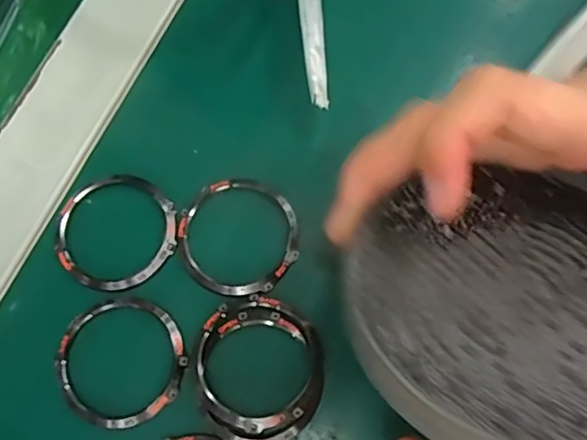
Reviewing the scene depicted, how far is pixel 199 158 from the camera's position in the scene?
0.789 ft

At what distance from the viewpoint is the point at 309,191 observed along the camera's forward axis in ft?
0.762

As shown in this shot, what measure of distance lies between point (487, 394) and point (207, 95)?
164 mm

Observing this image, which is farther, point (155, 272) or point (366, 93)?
point (366, 93)

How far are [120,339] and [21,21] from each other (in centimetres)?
16.3

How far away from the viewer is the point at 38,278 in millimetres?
228

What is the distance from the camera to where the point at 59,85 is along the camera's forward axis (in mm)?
249

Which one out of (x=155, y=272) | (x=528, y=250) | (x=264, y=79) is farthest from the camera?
(x=264, y=79)

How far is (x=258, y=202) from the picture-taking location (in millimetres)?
230

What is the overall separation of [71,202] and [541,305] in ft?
0.585

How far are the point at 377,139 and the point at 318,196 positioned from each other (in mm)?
43

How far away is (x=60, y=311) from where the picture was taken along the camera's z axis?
0.224 metres

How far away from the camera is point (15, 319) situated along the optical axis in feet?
0.736

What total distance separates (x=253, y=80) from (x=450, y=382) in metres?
0.149

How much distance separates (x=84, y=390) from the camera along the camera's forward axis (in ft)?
0.696

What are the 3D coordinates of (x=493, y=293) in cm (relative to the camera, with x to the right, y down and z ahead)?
(6.7, 2.5, 19.2)

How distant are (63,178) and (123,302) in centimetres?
6.1

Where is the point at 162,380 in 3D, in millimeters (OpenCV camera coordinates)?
(-49, 59, 213)

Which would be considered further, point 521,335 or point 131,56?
point 131,56

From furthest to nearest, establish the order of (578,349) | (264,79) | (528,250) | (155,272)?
(264,79) → (155,272) → (528,250) → (578,349)

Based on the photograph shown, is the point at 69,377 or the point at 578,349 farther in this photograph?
the point at 69,377

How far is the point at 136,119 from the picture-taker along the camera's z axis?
0.250 m

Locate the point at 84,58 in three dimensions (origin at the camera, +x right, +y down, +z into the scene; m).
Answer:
(-0.092, -0.071, 0.254)
